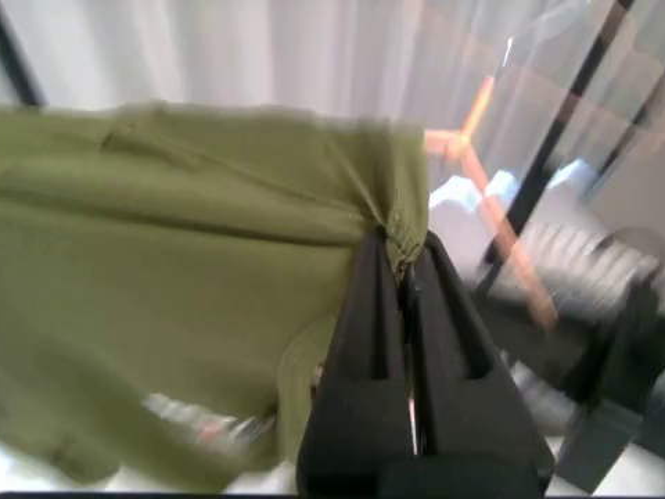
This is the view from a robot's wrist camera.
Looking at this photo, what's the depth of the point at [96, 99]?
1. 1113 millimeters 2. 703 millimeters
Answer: 1
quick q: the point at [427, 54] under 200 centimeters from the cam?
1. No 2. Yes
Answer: 2
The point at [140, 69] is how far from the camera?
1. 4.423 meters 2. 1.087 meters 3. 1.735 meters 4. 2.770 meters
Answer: 2
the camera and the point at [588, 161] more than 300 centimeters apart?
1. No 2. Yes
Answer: 1
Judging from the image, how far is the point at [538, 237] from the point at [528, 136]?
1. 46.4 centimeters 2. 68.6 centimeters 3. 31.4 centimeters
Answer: 2
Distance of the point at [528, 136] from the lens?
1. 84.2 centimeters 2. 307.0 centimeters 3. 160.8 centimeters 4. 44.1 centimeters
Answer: 3
